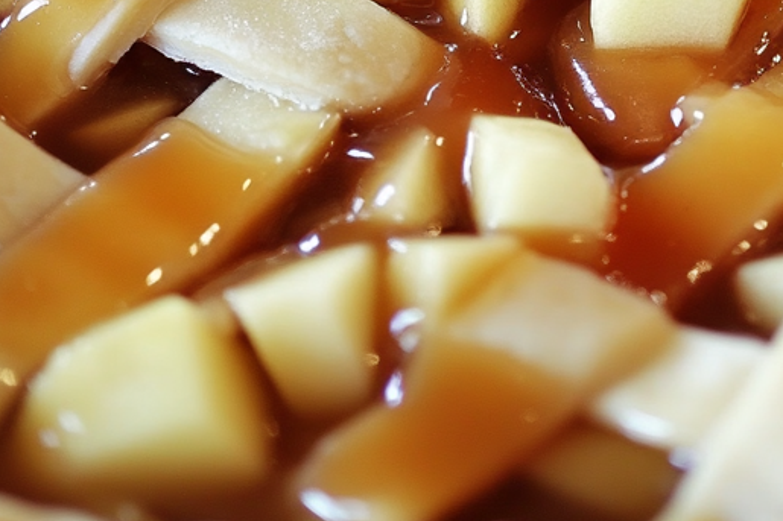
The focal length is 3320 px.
distance camera the surface at 554,221
Answer:
about 0.457 m
depth from camera for the apple chunk at 143,415
Answer:
about 0.435 m
Estimate depth: the surface at 767,304.
Answer:
about 0.456 m
Between the surface at 643,66 and the apple chunk at 143,415, what's the distance?
Answer:
about 0.091 m
Tell me the distance between the camera and the surface at 414,380.
Answer:
about 0.439 m
The surface at 643,66 is how far from the camera?
Answer:
about 0.481 m
